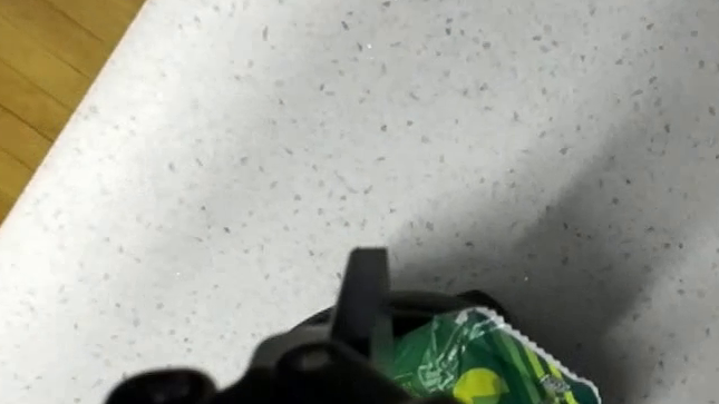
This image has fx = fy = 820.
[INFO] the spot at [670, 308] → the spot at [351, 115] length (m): 0.14
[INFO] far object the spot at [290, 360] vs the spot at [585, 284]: spot at [585, 284]
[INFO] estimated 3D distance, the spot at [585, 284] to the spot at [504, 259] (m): 0.03
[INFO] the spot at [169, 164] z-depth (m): 0.31
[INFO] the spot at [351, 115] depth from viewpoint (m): 0.30
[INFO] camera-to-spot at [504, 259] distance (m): 0.30
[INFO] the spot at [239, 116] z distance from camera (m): 0.30
